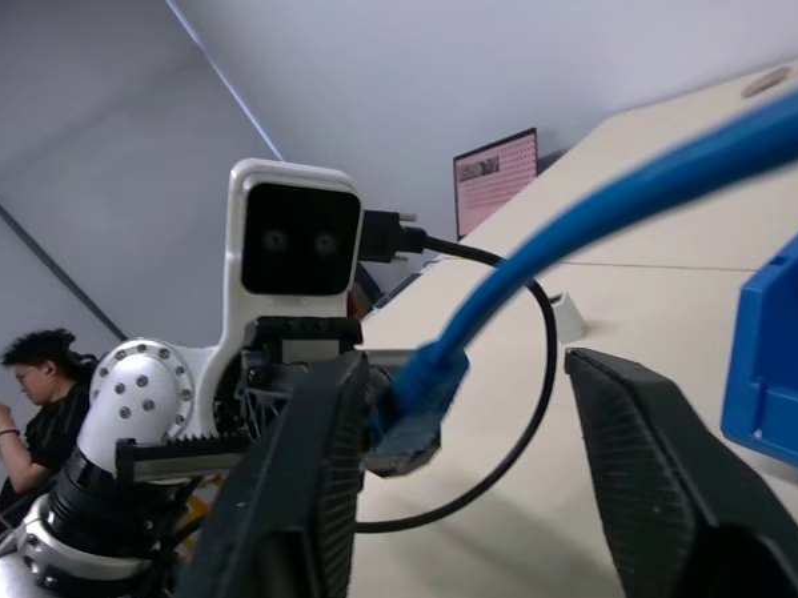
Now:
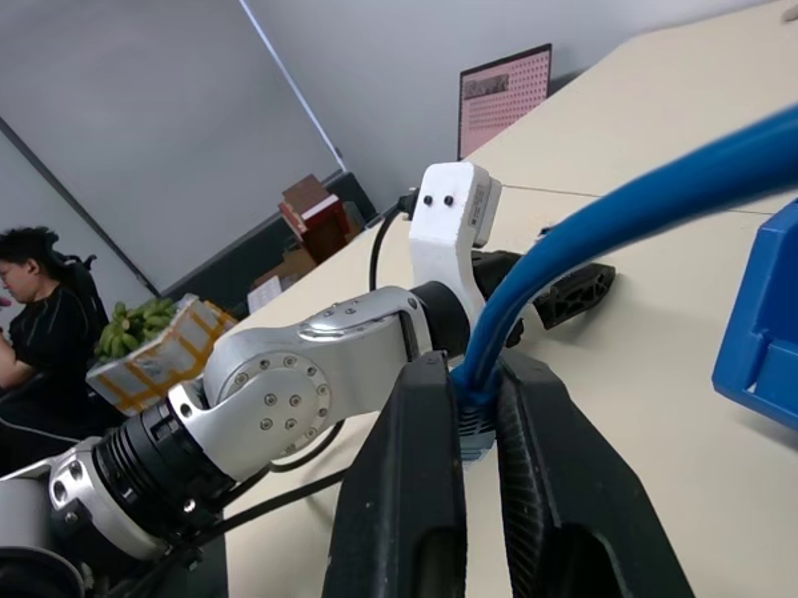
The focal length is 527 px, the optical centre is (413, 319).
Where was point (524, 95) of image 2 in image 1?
[515, 174]
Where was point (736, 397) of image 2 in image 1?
[744, 442]
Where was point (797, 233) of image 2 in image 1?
[775, 291]
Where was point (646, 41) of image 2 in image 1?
[623, 120]
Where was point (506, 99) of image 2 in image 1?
[499, 178]
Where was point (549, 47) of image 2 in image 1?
[534, 131]
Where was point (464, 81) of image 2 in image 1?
[457, 165]
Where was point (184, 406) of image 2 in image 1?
moved
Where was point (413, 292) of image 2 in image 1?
moved
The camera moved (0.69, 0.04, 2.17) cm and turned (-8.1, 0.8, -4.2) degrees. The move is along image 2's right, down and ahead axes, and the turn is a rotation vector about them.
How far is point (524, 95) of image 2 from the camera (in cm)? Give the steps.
In image 1: (515, 174)
Lens distortion: small
With the camera's turn undone = (515, 174) rotated by (8.1, -0.8, 4.2) degrees = (526, 99)
Disparity in y = 99 − 95 = 4 px, too small to triangulate
Estimated depth ≈ 94.4 cm
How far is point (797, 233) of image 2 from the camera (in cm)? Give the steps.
In image 1: (775, 291)
Lens distortion: small
With the camera's turn undone = (775, 291) rotated by (8.1, -0.8, 4.2) degrees = (773, 243)
Disparity in x = 773 − 797 = -24 px
Pixels from centre = 773 − 413 = 360 px
Depth = (focal length × move right − pixels from centre × move ahead) ÷ disparity = (527 × 0.69 − 360 × 2.17) ÷ (-24) = (363.63 − 781.2) ÷ (-24) = -417.57 ÷ (-24) = 17.4 cm
